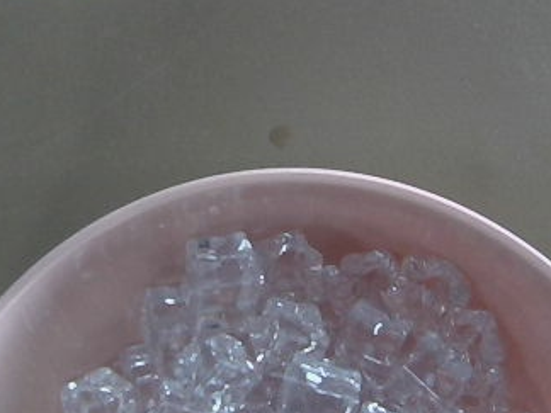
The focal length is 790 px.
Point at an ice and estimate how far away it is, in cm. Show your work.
Location: (97, 400)
Opposite edges: (61, 407), (136, 397)
Apparent size = sqrt((136 - 61)^2 + (407 - 397)^2) = 76 px
Physical size: about 2.4 cm
Depth = focal length * physical size / apparent size = 790 * 2.4 / 76 = 24.9 cm
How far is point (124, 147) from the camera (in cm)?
30.7
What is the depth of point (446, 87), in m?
0.300
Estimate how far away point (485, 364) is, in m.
0.251
